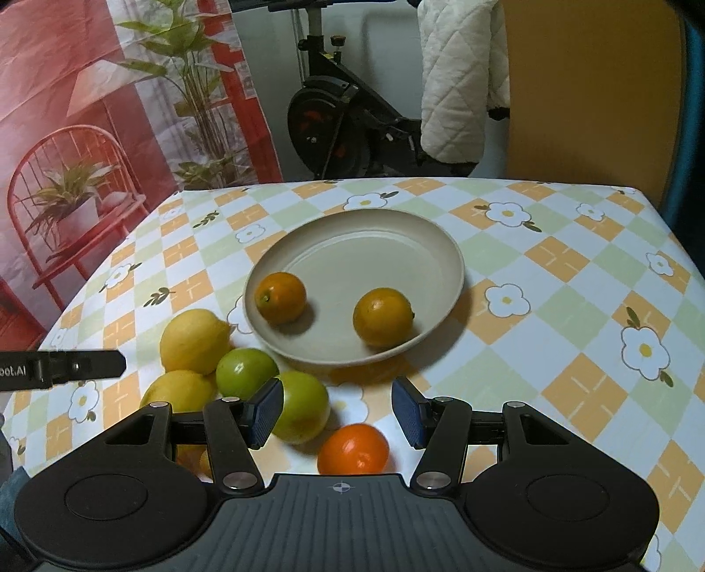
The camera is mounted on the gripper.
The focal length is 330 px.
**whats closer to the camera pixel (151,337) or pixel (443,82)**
Pixel (151,337), I think.

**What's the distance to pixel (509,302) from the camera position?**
That's 0.255 m.

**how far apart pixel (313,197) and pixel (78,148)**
I'd say 0.781 m.

